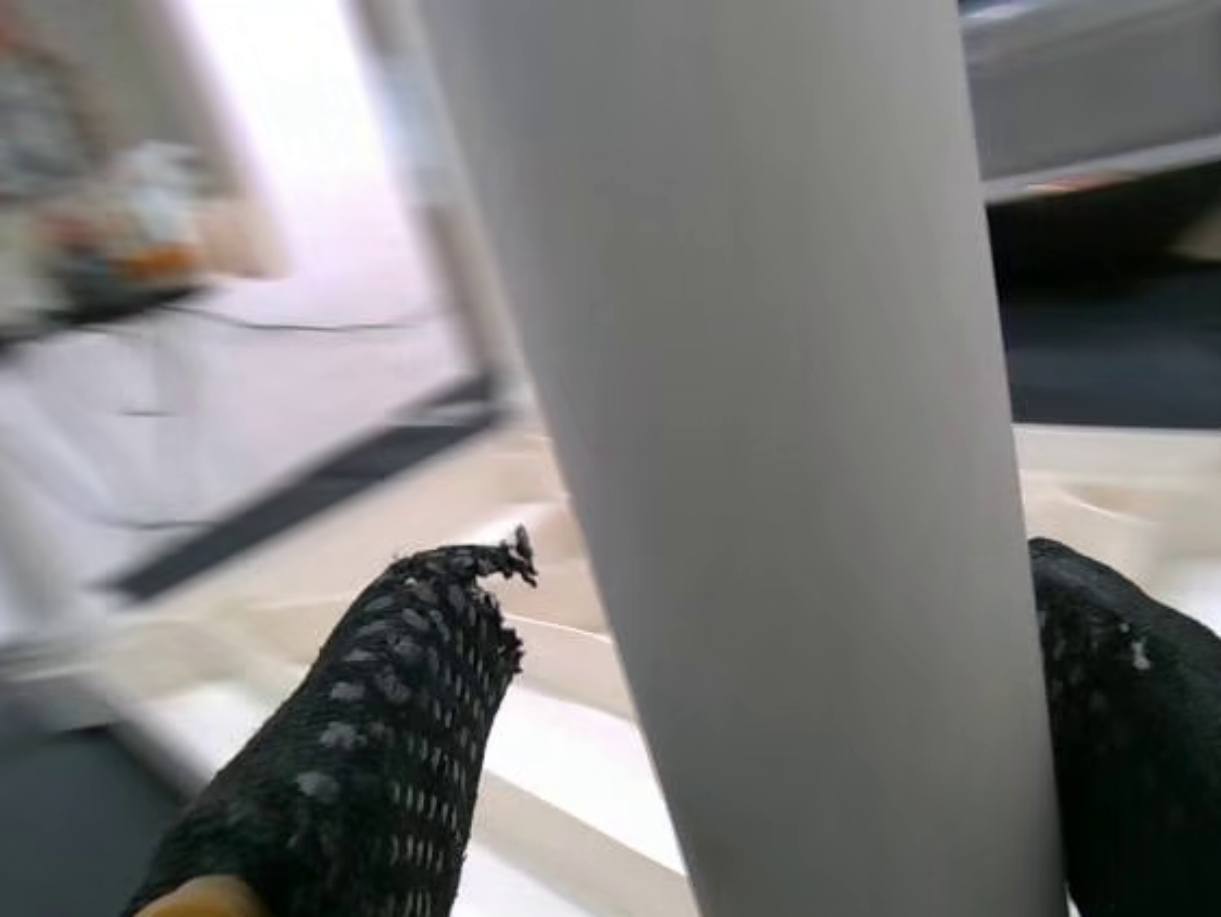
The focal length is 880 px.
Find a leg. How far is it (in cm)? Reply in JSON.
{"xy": [770, 433], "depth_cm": 5.7}
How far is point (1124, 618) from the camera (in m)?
0.071
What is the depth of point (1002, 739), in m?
0.066
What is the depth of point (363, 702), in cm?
6.7
